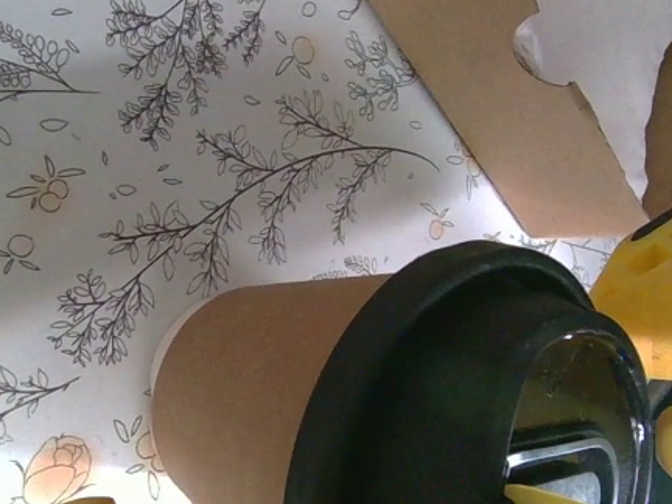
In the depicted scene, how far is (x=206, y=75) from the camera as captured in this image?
0.176 m

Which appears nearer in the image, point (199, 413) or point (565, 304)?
point (565, 304)

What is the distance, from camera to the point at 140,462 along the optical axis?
16.1 cm

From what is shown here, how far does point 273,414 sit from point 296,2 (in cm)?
14.4

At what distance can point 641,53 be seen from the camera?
29.3 cm

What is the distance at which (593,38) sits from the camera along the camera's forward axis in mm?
266

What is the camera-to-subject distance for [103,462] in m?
0.153

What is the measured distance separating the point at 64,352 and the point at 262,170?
0.263ft

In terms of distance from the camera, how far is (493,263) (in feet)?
0.352

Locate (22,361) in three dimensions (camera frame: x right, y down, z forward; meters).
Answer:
(-0.076, 0.026, 0.140)

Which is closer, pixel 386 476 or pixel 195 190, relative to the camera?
pixel 386 476

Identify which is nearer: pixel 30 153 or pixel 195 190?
pixel 30 153

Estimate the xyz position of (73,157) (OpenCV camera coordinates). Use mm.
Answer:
(-66, -24, 149)

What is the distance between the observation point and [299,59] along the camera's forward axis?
20.0 centimetres

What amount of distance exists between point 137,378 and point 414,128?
0.141 m

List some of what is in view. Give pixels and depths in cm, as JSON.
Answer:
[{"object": "black lid", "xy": [442, 455], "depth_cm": 8.5}]

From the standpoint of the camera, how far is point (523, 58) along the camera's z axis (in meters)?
0.214
